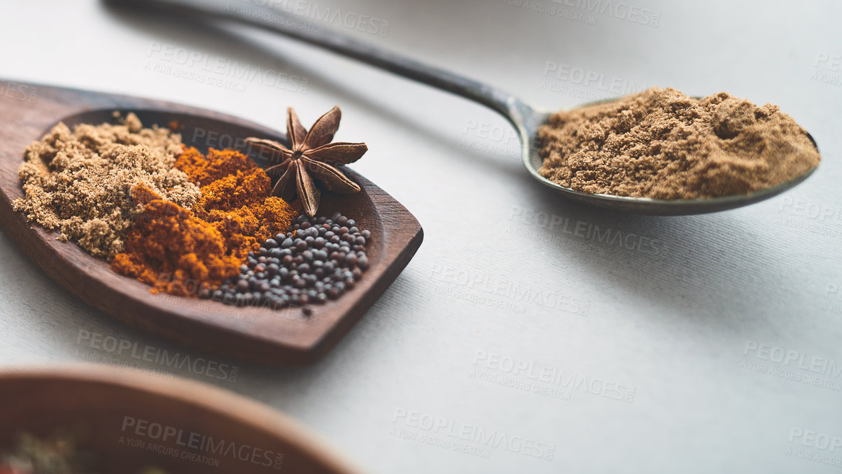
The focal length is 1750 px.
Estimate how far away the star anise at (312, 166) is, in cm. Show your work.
Endpoints: (289, 107), (337, 192)
Actual span: about 2.2 cm
Span in pixels = sqrt((337 - 289)^2 + (192 - 107)^2) = 98 px
Distance from the camera = focal length * actual span / span in pixels = 1750 * 2.2 / 98 = 39.3 cm
